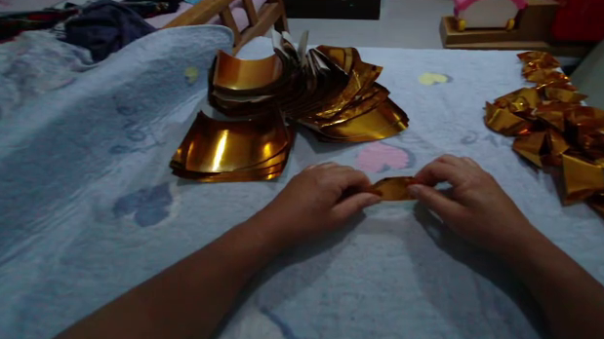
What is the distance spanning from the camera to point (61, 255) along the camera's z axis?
0.411m

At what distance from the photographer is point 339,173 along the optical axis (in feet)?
1.047

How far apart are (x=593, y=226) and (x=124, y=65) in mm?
671

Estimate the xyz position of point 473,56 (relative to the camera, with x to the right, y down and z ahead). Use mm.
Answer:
(342, -287, 510)

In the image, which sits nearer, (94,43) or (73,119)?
(73,119)

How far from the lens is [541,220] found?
0.329 meters

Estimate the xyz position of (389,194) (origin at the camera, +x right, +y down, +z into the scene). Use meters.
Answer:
(0.097, 0.036, 0.347)

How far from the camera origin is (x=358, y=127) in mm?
420

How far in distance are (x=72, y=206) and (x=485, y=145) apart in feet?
1.743

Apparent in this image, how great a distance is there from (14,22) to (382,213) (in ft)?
3.481

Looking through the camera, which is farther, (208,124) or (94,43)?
(94,43)

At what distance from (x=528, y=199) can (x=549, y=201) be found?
0.025 meters

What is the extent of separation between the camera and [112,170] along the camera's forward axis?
19.25 inches

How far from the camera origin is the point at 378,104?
433 millimetres

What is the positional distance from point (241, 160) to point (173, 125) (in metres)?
0.275

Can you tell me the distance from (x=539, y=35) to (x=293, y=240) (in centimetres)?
127.7

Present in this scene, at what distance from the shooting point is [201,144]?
39.8cm

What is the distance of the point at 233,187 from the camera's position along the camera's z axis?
41.0 centimetres

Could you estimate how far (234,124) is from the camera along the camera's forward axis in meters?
0.417

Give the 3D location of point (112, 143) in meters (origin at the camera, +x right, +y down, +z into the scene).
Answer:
(-0.266, -0.055, 0.488)
